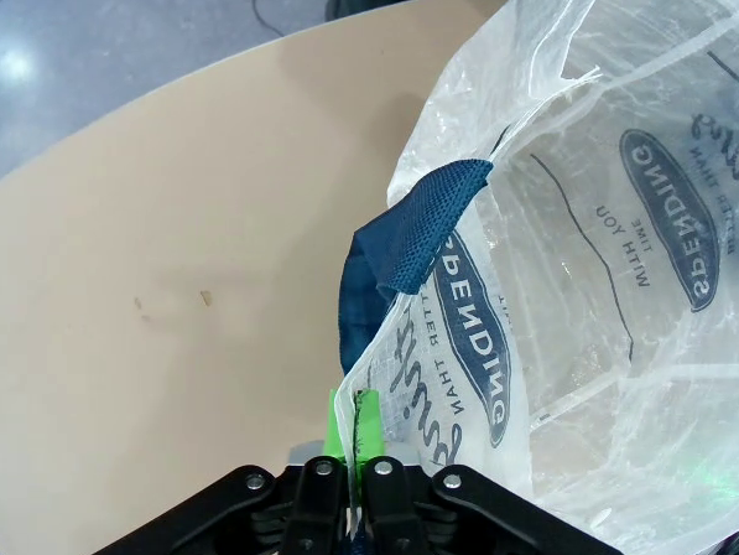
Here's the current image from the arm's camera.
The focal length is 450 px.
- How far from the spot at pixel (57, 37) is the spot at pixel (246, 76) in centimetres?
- 145.0 centimetres
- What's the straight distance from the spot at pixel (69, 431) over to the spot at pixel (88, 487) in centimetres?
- 5.3 centimetres
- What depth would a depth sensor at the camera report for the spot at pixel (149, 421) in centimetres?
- 33.3 centimetres
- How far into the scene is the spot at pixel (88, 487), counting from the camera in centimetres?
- 31.3 centimetres
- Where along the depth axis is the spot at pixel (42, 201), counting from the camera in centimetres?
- 33.2 centimetres
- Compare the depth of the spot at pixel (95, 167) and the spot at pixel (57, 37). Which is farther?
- the spot at pixel (57, 37)
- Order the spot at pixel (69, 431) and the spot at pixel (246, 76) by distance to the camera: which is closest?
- the spot at pixel (69, 431)
